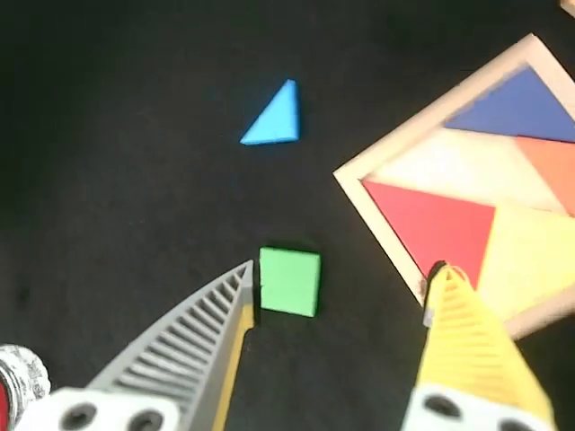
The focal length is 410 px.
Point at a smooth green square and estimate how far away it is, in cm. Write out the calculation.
Pixel: (289, 283)
Edges: (287, 313), (289, 249)
Apparent size = sqrt((289 - 287)^2 + (313 - 249)^2) = 64 px
True size: about 3.7 cm
Depth = focal length * true size / apparent size = 410 * 3.7 / 64 = 23.7 cm
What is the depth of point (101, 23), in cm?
28.1
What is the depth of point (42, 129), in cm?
29.7
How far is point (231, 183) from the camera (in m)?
0.256
